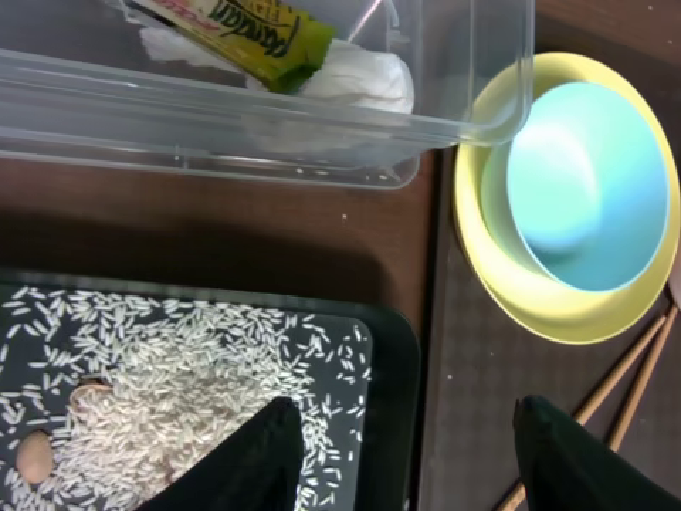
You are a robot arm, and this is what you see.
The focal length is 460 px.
Input: L/R offset to the light blue bowl near 588,171 from the tips?
Output: right by 12.6 centimeters
Input: Moving forward 10 centimeters along where it's aimed, does the hand stay short of the light blue bowl near 588,171?
Output: yes
